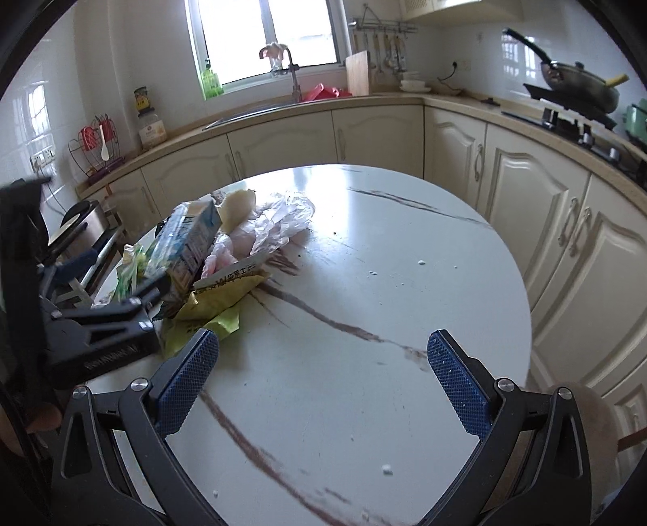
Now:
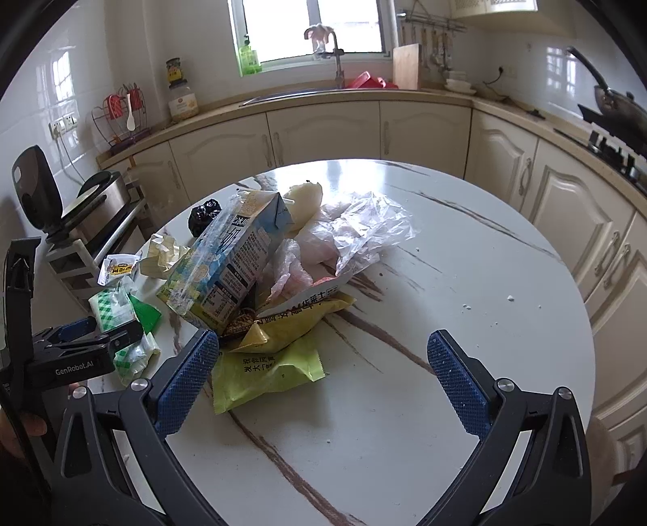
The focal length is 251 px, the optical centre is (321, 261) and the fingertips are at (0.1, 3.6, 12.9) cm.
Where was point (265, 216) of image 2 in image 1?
[204, 215]
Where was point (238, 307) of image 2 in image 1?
[186, 288]
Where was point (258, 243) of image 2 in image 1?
[200, 237]
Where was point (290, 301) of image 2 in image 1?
[217, 276]
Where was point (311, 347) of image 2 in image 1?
[236, 312]
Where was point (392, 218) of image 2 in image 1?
[298, 207]
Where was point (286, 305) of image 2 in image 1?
[214, 279]
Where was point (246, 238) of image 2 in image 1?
[191, 233]
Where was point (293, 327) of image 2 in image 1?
[222, 297]
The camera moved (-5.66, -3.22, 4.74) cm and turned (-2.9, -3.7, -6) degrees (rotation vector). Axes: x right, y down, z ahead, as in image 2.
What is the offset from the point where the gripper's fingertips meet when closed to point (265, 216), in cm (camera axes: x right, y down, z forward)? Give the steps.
Same point in image 1: (204, 215)
Lens distortion: too large to triangulate
Depth ≈ 17.3 cm
Right of the camera ≈ -4.0 cm
Down from the camera ≈ -3.2 cm
Offset = (right, down, depth) − fingertips = (-4.0, -3.2, 17.3) − (0.1, 3.6, 12.9) = (-4.1, -6.8, 4.4) cm
Would closing now pinch that exact spot? no
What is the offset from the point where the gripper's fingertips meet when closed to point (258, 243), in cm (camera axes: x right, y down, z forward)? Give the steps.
Same point in image 1: (200, 237)
Lens distortion: too large to triangulate
Depth ≈ 17.3 cm
Right of the camera = (x − centre x) × depth ÷ focal length = (258 − 321) × 17.3 ÷ 251 = -4.3 cm
Down from the camera = (y − centre y) × depth ÷ focal length = (243 − 261) × 17.3 ÷ 251 = -1.2 cm
Offset = (right, down, depth) − fingertips = (-4.3, -1.2, 17.3) − (0.1, 3.6, 12.9) = (-4.4, -4.8, 4.4) cm
Would closing now pinch that exact spot? no
